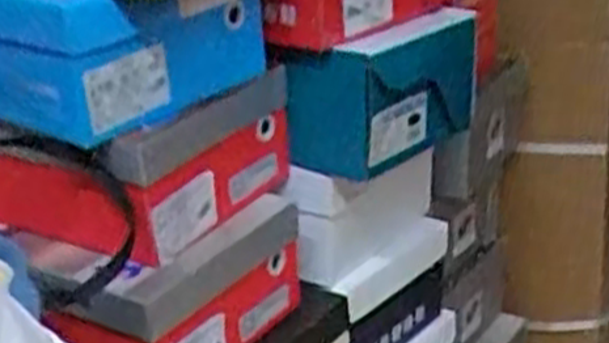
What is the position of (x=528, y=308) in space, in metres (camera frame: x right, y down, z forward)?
(0.294, 0.180, 1.311)

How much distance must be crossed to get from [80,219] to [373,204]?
0.294 m

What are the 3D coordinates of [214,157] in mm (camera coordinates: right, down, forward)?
(-78, -12, 850)

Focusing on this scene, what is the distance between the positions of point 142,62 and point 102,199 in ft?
0.395

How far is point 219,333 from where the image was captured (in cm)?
84.1

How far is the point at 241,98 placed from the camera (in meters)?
0.865

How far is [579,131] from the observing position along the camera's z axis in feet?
4.118

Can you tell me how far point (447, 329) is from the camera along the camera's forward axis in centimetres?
111.2

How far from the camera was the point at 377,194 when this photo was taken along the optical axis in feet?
3.160

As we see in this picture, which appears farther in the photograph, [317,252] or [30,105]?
[317,252]

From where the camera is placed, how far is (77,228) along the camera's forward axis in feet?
2.721

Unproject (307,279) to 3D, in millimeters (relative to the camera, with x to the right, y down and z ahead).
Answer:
(3, 109, 989)

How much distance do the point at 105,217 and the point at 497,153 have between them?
18.80 inches

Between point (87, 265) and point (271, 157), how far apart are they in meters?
0.192

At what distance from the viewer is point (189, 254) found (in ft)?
2.641

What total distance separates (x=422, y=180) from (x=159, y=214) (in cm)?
32.3

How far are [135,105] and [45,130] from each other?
8.5 centimetres

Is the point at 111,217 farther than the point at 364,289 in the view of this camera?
No

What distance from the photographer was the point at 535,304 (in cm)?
130.7

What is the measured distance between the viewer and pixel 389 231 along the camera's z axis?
3.258 ft

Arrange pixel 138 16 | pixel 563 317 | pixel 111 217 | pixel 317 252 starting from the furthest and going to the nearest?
pixel 563 317, pixel 317 252, pixel 111 217, pixel 138 16

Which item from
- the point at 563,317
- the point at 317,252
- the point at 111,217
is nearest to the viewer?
the point at 111,217

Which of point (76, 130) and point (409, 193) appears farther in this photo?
point (409, 193)
